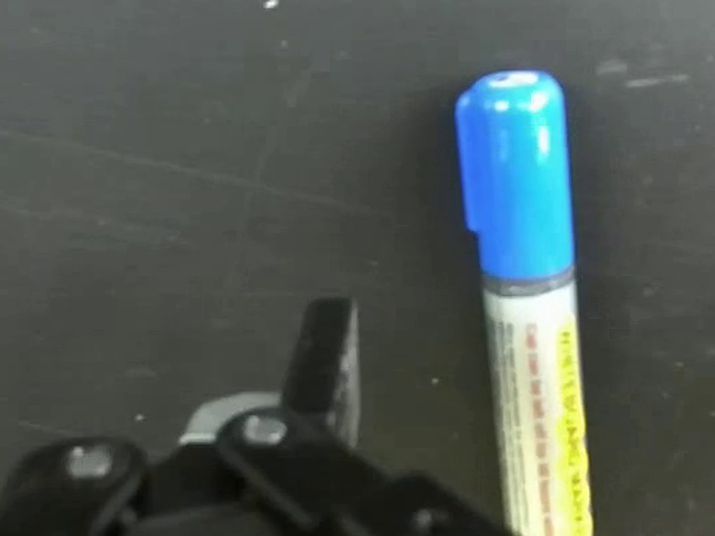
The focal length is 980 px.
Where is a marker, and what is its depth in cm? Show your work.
Pixel: (511, 133)
Endpoints: (486, 321), (576, 314)
Size in the image = √((576 − 486)² + (321 − 314)²) = 90 px
True size ≈ 1.7 cm
Distance from the camera = focal length × true size / size in the image = 980 × 1.7 / 90 = 18.5 cm
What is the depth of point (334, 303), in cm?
15.3
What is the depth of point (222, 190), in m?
0.20
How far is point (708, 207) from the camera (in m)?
0.20
